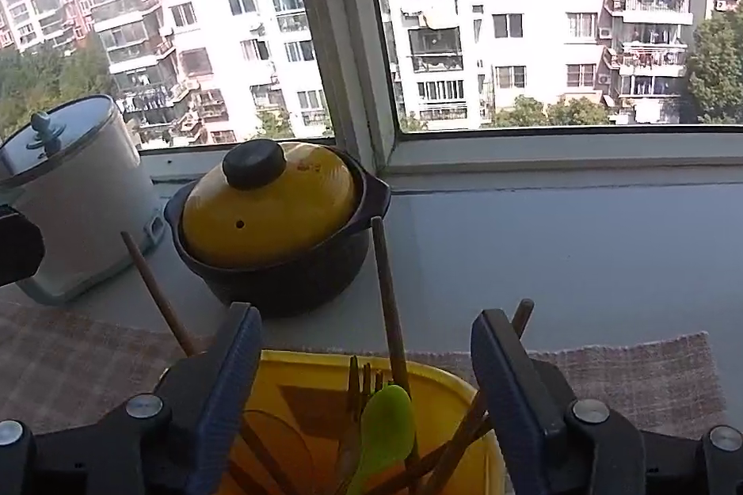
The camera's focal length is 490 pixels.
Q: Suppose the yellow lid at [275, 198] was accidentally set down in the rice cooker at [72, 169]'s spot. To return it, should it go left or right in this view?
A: Right
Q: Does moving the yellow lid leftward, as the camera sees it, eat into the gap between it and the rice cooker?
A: Yes
